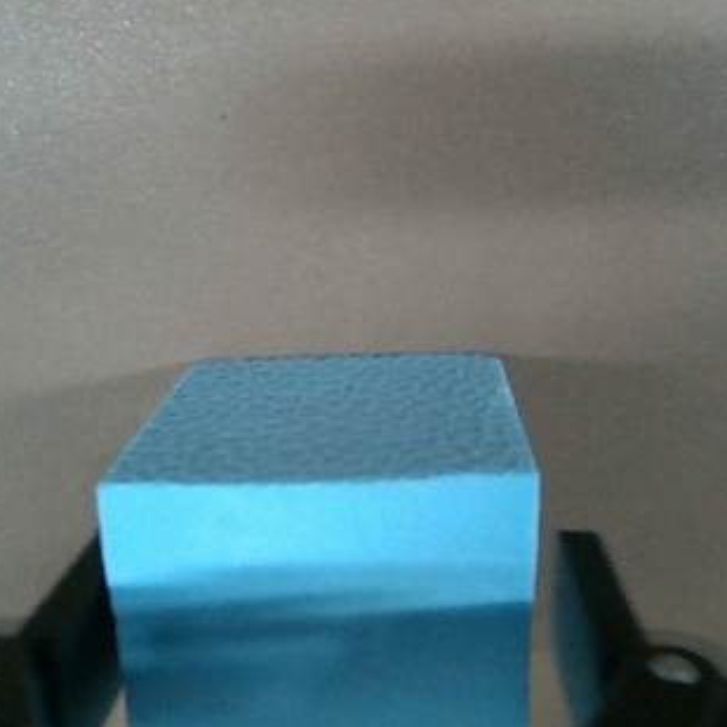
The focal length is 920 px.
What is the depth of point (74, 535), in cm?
17.9
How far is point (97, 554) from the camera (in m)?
0.143
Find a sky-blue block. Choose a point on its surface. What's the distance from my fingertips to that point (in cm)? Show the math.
Where the fingertips would meet: at (350, 601), depth ≈ 16.4 cm
Sky-blue block: at (318, 518), depth ≈ 11.3 cm
Forward = object depth - fingertip depth = 11.3 - 16.4 = -5.1 cm
Right of the fingertips ≈ -0.1 cm
Down from the fingertips ≈ -3.0 cm
Distance = sqrt(forward^2 + right^2 + down^2) = sqrt((-5.1)^2 + (-0.1)^2 + (-3.0)^2) = 5.9 cm
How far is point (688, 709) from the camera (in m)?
0.104
